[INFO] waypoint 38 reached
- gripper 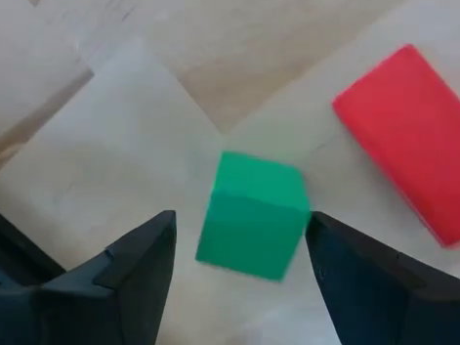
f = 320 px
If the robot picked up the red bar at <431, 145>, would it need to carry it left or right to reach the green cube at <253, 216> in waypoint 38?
left
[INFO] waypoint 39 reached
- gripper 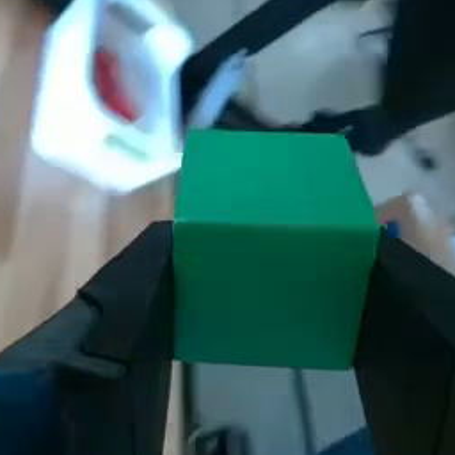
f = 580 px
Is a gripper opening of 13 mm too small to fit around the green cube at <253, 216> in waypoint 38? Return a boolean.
True
